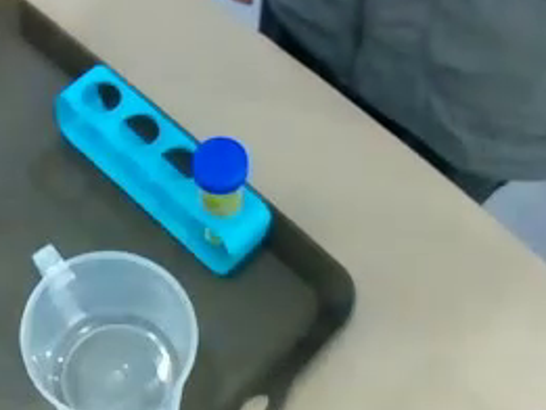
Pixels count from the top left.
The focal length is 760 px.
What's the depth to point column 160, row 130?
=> 51.0 centimetres
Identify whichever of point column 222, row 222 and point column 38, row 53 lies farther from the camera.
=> point column 38, row 53
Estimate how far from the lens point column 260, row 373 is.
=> 50.7 centimetres
